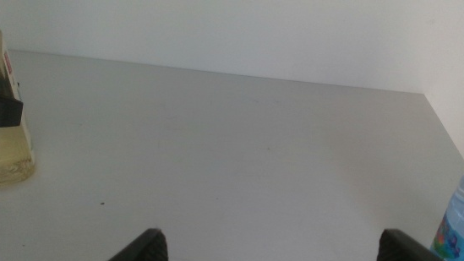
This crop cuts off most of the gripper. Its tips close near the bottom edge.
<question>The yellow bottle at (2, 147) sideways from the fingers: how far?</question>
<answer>23.8 cm left, roughly.</answer>
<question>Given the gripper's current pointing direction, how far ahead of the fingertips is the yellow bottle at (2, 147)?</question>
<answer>22.9 cm more.</answer>
